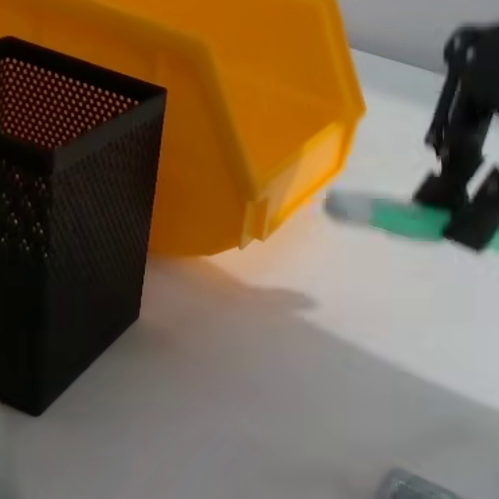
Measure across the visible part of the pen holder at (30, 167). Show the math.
Actual size ≈ 13.5 cm
Edge pixels: (6, 402), (46, 50)
Size in the image = √((46 - 6)² + (402 - 50)²) = 354 px
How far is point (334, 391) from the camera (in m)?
0.348
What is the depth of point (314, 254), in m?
0.442
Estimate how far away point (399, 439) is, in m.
0.330
